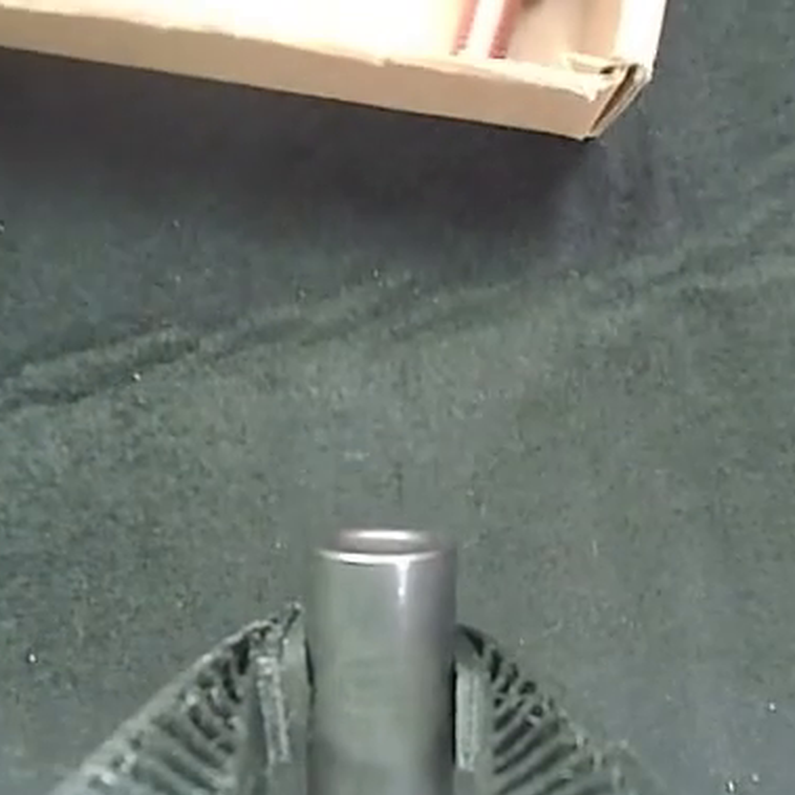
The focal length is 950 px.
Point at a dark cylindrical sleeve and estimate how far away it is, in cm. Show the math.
Position in the image: (382, 632)
Edges: (313, 686), (454, 686)
Size in the image = 454 - 313 = 141 px
Physical size ≈ 1.8 cm
Depth = focal length * physical size / size in the image = 950 * 1.8 / 141 = 12.1 cm
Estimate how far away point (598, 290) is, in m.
0.182
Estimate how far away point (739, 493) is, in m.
0.187
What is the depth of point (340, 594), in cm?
11.8
